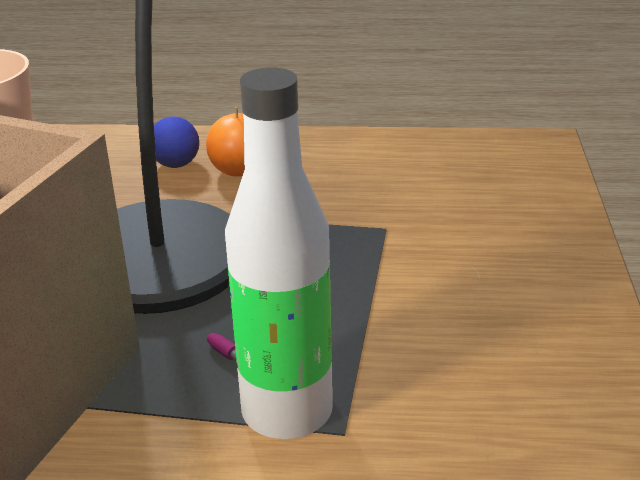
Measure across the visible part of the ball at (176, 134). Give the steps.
Real size ≈ 4.6 cm
Opposite edges: (175, 117), (178, 167)
Size in pixels = √((178 - 175)² + (167 - 117)²) = 50 px
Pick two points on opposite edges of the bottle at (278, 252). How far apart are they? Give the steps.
Real size ≈ 5.8 cm
Opposite edges: (227, 255), (328, 251)
Size in pixels = √((328 - 227)² + (255 - 251)²) = 101 px
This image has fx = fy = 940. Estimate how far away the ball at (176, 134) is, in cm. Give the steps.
Depth = focal length · real size / size in pixels = 940 · 4.6 / 50 = 86.5 cm
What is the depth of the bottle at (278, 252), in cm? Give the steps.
Depth = focal length · real size / size in pixels = 940 · 5.8 / 101 = 54.0 cm
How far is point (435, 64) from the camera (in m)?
2.882
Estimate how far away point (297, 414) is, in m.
0.582
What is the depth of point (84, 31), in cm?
318.8
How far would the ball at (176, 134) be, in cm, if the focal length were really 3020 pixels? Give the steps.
Depth = focal length · real size / size in pixels = 3020 · 4.6 / 50 = 277.8 cm
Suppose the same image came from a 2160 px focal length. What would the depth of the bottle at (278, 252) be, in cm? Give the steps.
Depth = focal length · real size / size in pixels = 2160 · 5.8 / 101 = 124.0 cm
